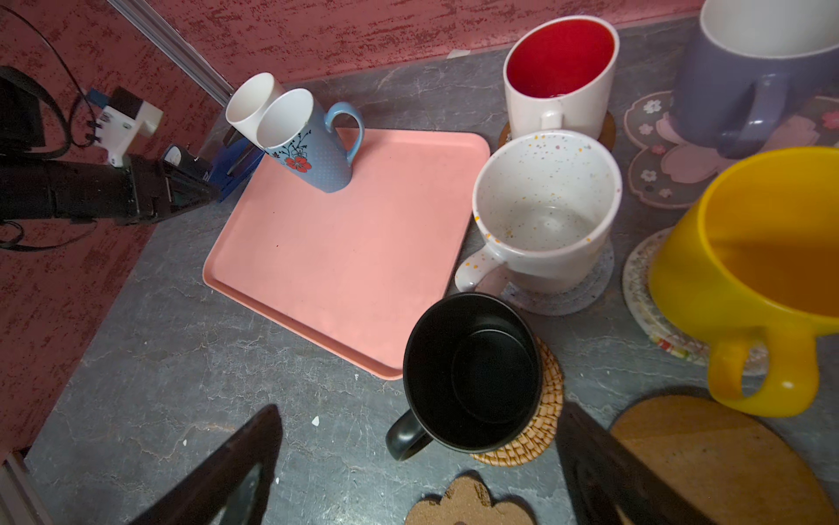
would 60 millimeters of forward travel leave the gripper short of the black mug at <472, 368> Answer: yep
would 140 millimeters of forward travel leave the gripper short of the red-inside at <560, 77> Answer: yep
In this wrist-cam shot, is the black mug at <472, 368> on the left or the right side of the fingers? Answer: right
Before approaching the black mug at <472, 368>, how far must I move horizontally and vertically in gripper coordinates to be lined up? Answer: 52 millimeters right; 107 millimeters down
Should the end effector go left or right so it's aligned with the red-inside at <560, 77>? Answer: right
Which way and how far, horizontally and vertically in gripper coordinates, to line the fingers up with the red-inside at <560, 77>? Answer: 143 millimeters right; 103 millimeters up
